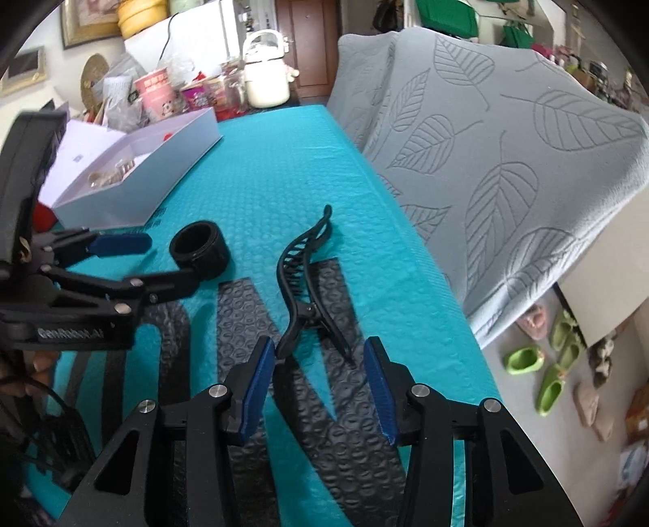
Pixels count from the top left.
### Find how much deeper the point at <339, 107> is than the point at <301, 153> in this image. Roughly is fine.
16 inches

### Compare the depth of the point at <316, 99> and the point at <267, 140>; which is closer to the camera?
the point at <267, 140>

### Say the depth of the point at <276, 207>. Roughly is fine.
8 inches

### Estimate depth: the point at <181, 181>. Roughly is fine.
11 inches

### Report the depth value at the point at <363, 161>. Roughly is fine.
9 inches

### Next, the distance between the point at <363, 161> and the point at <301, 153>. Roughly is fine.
3 inches

